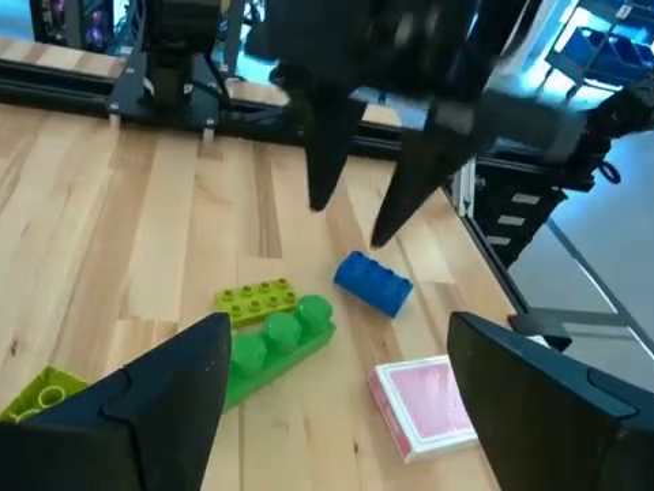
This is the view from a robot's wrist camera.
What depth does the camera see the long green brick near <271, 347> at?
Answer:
303 millimeters
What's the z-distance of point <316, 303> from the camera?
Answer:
330 millimeters
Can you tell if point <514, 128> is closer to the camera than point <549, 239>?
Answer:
yes
